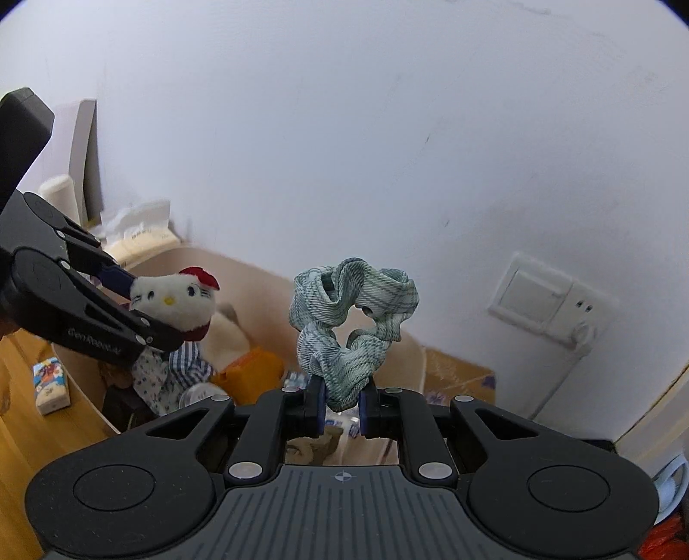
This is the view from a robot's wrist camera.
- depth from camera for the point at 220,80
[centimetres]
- That's 33.4 cm.
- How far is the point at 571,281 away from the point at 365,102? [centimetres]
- ~30.4 cm
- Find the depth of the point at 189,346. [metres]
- Estimated at 0.278 m.
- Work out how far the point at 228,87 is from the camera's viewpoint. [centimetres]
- The depth is 33.6 cm.
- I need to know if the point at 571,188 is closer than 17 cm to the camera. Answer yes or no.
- no
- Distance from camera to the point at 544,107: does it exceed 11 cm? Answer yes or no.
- yes
